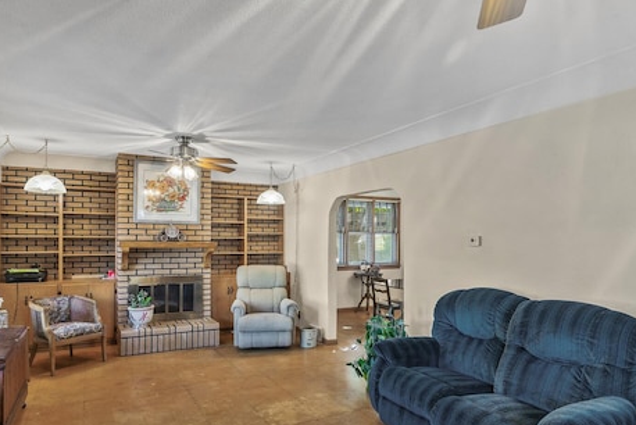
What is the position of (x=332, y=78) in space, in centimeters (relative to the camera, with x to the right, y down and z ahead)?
(9, -88, 286)

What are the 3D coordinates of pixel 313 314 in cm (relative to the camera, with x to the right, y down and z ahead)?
(-8, 147, 591)

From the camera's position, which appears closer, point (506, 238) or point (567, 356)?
point (567, 356)

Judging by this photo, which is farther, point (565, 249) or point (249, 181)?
point (249, 181)

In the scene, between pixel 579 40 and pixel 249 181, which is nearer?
pixel 579 40

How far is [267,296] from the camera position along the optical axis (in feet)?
18.9

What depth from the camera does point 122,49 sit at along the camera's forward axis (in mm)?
2357

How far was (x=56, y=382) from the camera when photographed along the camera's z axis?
383 cm

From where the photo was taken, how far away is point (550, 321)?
2613mm

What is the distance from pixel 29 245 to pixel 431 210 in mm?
4954

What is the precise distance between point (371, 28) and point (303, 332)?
4.02 metres

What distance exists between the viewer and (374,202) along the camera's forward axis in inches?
331

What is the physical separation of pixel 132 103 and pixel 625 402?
367 cm

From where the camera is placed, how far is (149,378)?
4030mm

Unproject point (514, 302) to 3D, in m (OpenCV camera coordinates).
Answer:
(1.37, 0.64, 2.98)

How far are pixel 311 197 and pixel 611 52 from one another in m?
4.00

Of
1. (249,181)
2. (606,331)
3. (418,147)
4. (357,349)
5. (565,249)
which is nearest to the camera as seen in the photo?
(606,331)

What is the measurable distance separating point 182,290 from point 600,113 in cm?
498

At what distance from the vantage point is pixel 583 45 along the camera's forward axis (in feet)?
8.01

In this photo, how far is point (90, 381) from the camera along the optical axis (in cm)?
389

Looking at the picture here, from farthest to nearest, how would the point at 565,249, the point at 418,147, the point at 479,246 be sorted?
the point at 418,147
the point at 479,246
the point at 565,249

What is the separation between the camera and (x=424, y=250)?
4.07 m

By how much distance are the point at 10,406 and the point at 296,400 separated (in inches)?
84.2
